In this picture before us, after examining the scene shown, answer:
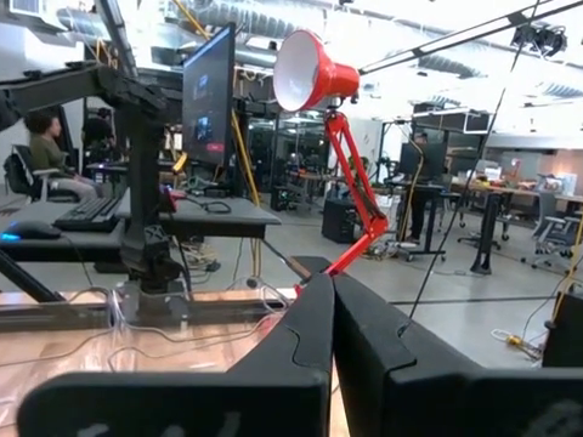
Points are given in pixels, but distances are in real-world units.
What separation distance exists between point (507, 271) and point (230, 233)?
444.2 cm

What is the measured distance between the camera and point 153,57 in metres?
4.790

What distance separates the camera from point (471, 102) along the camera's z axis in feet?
17.913

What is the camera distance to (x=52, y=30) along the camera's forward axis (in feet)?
15.134

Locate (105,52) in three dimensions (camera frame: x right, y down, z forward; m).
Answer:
(-2.194, -1.953, 4.665)

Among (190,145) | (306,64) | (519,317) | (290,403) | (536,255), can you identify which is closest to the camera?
(290,403)

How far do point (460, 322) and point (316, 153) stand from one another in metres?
3.508

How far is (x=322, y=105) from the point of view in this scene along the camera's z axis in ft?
2.251

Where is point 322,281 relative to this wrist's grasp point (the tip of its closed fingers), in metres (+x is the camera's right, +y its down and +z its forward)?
(-0.004, -0.004, -0.010)

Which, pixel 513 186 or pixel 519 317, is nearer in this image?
pixel 519 317

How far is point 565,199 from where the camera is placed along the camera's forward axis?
4692mm

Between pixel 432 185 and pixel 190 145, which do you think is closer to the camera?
pixel 190 145

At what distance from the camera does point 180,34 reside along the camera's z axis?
14.407ft

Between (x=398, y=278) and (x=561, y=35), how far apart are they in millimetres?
3132

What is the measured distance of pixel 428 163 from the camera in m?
4.350

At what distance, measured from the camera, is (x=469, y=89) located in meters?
5.388

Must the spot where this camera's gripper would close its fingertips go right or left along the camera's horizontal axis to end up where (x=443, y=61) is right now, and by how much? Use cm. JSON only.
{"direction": "right", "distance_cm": 182.0}

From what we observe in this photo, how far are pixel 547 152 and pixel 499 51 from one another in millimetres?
1528

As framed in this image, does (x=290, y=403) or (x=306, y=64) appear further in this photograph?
(x=306, y=64)

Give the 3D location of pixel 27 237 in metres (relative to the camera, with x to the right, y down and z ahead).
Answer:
(-0.641, 0.046, 0.959)

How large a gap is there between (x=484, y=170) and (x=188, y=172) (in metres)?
4.952

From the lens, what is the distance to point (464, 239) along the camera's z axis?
219.42 inches

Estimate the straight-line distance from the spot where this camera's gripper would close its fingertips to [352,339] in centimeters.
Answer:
2.9

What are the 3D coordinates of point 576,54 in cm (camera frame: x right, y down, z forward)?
(334.0, -192.8, 455.4)

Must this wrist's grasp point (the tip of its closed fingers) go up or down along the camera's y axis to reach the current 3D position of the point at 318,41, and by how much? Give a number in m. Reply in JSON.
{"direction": "up", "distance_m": 0.296}

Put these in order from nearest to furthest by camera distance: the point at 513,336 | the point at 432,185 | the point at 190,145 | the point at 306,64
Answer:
1. the point at 306,64
2. the point at 190,145
3. the point at 513,336
4. the point at 432,185

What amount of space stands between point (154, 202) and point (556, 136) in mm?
5923
